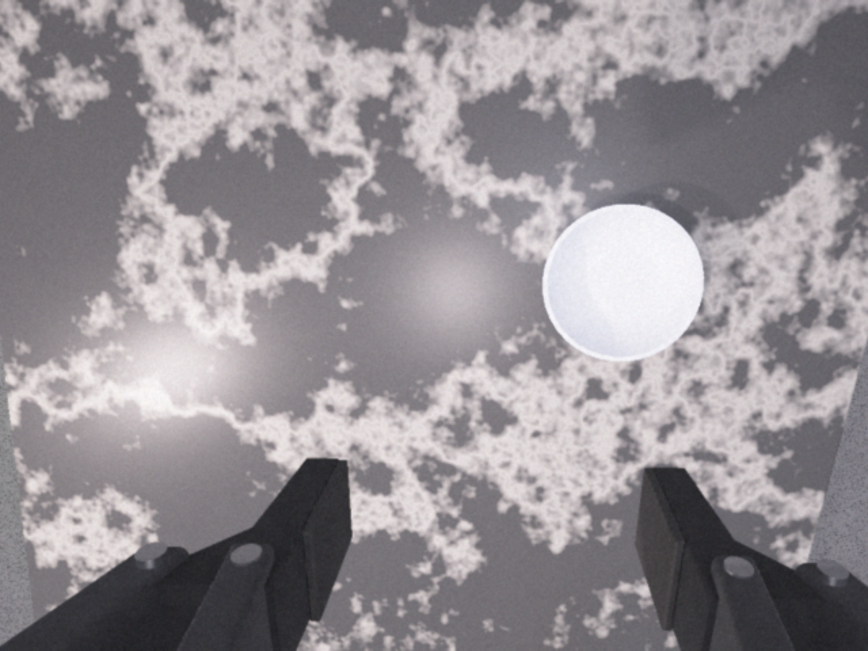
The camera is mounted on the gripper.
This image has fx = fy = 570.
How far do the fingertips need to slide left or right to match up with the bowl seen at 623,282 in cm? 8.9 to the right
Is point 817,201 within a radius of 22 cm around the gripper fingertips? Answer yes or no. no
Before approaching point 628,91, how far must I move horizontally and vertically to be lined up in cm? 8.7 to the right / 10.9 up
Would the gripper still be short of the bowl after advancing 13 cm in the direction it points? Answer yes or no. yes
